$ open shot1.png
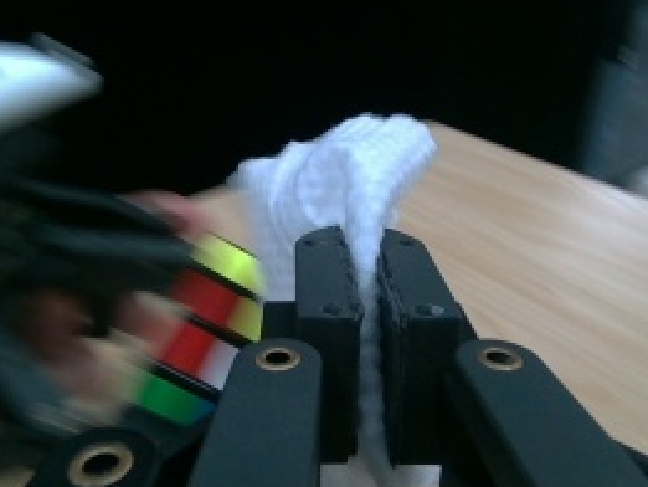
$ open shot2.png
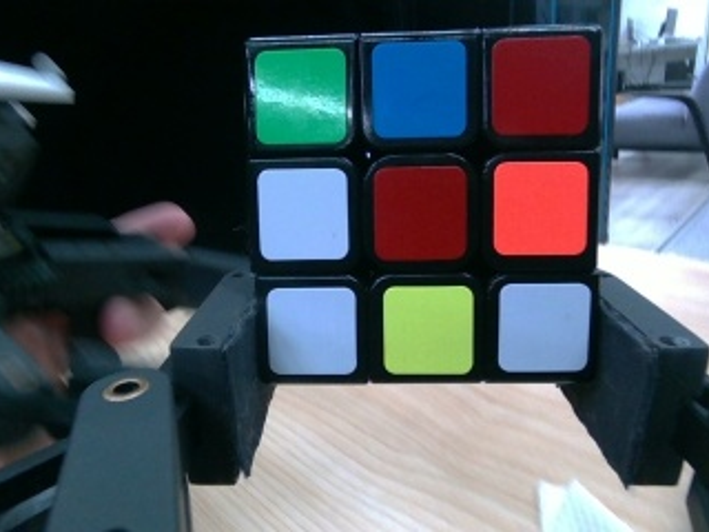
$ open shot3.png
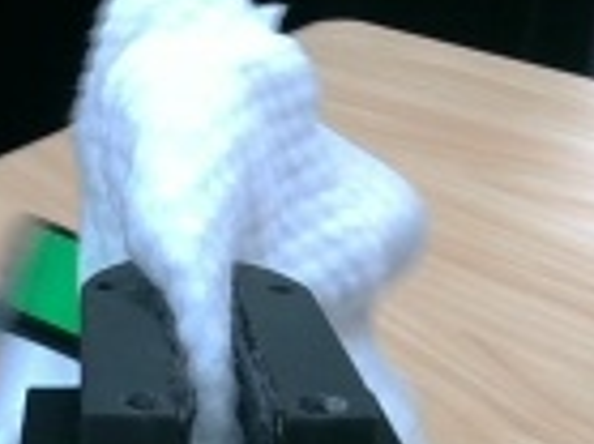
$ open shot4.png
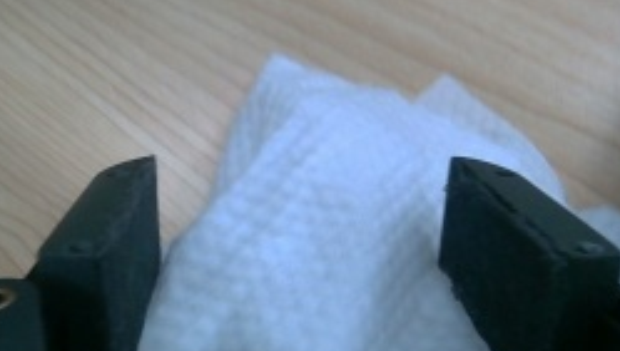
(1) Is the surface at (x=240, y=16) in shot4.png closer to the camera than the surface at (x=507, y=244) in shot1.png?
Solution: yes
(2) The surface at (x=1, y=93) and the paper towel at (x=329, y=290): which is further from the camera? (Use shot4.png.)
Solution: the surface at (x=1, y=93)
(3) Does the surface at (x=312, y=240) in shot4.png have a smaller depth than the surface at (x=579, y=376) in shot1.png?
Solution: yes
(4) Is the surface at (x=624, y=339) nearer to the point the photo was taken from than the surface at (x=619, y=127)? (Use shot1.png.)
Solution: yes
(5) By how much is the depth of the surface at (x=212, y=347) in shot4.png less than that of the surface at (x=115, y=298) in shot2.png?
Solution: 9.2 cm
